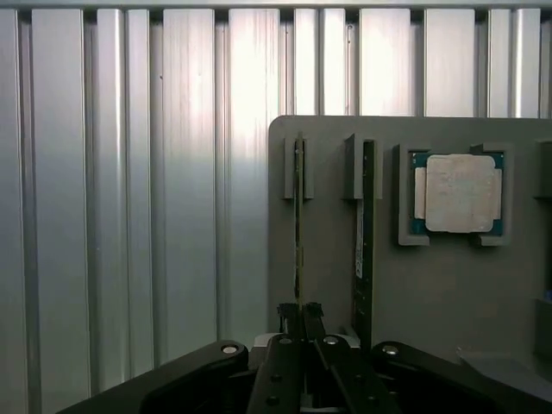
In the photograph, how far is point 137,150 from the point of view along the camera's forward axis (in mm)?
207

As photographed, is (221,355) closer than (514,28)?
Yes

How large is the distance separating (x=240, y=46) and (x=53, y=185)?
14.3cm

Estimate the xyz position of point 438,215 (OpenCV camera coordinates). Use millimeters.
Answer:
(90, 2, 187)

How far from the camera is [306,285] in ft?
0.66

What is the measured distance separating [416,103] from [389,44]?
4.0 centimetres

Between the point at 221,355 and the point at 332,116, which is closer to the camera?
the point at 221,355

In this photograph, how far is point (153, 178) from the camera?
0.21 metres

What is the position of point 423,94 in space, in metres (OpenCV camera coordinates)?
(0.091, -0.072, 0.207)

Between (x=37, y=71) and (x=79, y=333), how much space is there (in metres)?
0.16

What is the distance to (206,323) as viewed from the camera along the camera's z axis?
208mm

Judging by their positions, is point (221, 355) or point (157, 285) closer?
point (221, 355)

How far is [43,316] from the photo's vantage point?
0.21 meters

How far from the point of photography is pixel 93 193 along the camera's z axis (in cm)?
20.8

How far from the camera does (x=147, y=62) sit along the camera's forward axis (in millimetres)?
206

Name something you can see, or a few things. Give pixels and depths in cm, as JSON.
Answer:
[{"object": "square silver processor chip", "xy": [459, 194], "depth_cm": 18.6}, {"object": "ram", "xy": [297, 226], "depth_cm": 19.9}, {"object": "grey holder", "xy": [332, 260], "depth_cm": 20.0}]

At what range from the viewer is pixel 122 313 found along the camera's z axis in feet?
0.69

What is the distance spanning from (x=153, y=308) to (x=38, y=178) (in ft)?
0.35
